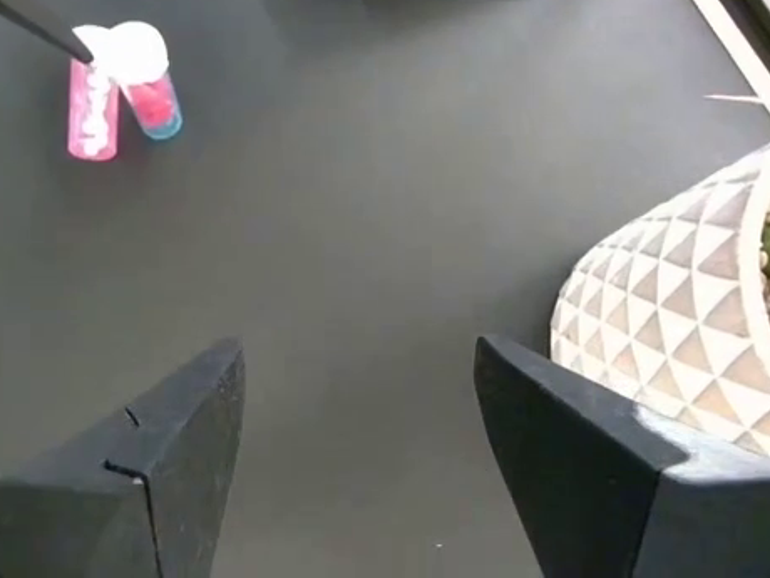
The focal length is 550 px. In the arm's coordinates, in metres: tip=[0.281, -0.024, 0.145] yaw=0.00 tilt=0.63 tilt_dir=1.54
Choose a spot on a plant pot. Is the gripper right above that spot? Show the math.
Plant pot: at (693, 335)
Spot straight below the gripper: (336, 402)
Offset right in the image ≈ 0.109 m
Offset up in the image ≈ 0.017 m
Image right, in the arm's axes = (cos(yaw), sin(yaw)) = (cos(0.00), sin(0.00)) = (1.000, 0.000)
Image up, in the arm's axes = (-sin(yaw), cos(yaw)) = (0.000, 1.000)
Move = offset right × image right + offset up × image up = 0.109 × (1.000, 0.000) + 0.017 × (0.000, 1.000) = (0.109, 0.017) m
Goal = tip + move = (0.281, -0.024) + (0.109, 0.017) = (0.390, -0.007) m
Distance to move = √(0.109² + 0.017²) = 0.110 m
Lined up (within 0.02 m)? 0.110 ≥ 0.02, so no
